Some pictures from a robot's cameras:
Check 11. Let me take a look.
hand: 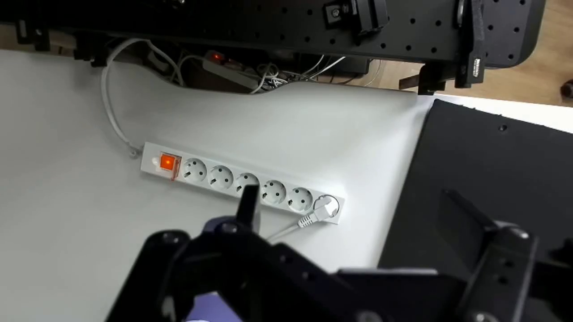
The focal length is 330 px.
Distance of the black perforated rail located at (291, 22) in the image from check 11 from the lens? 384 mm
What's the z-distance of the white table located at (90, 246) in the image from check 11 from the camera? 581 mm
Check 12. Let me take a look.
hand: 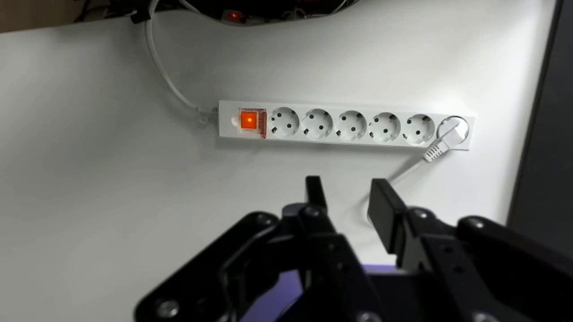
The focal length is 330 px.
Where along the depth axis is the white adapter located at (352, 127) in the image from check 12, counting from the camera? 436 mm
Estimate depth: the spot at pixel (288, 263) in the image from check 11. 90 mm
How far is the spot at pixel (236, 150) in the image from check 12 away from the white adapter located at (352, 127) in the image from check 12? 166 mm
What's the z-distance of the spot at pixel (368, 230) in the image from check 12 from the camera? 500 mm
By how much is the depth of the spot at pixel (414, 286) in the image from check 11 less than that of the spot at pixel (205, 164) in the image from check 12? 389 mm
